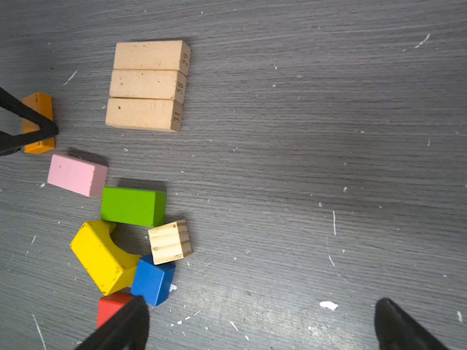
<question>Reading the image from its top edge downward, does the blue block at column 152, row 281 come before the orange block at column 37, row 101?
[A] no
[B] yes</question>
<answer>[A]</answer>
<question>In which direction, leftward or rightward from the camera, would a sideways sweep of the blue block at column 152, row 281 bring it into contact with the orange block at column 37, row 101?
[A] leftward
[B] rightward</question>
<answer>[A]</answer>
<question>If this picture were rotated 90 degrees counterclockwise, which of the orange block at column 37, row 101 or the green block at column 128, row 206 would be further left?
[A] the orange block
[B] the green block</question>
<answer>[A]</answer>
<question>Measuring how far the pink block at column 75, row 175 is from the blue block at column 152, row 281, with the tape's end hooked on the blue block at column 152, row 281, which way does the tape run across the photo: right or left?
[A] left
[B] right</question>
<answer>[A]</answer>
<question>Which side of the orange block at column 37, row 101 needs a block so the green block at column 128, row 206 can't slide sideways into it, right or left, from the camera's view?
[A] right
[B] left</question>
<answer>[A]</answer>
